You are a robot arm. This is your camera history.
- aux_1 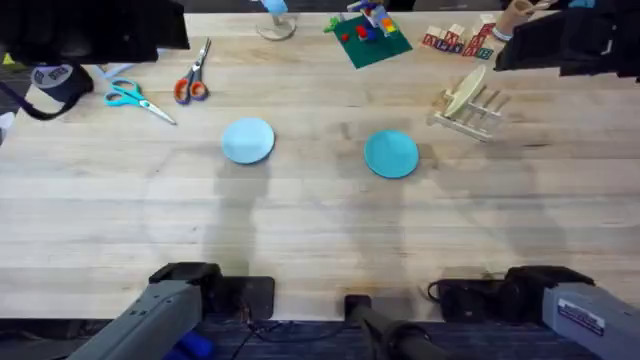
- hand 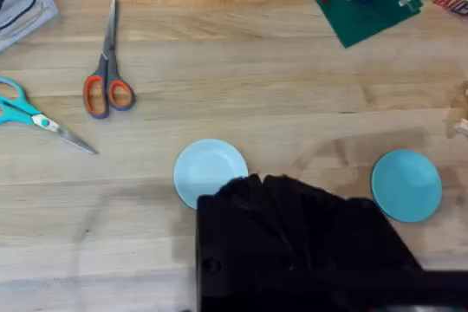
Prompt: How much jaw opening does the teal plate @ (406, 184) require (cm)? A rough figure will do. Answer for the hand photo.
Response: Roughly 12 cm.

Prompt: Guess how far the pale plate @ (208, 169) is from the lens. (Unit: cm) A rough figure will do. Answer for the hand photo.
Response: Roughly 49 cm.

